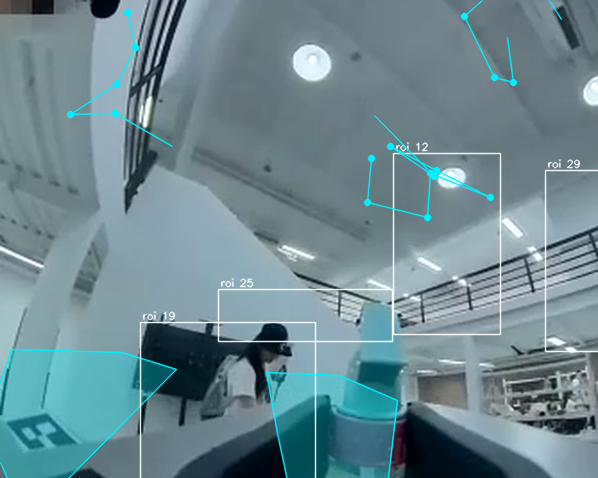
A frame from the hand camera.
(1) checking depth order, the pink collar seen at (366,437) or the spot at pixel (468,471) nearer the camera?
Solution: the spot at pixel (468,471)
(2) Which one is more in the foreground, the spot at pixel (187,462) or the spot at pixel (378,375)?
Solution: the spot at pixel (187,462)
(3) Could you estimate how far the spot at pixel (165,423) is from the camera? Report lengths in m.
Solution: 2.185 meters
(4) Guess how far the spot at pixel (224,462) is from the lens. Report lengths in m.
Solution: 0.063 meters
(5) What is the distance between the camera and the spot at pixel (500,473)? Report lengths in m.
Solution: 0.042 meters
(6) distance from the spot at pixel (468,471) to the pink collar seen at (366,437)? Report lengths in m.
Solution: 0.037 meters
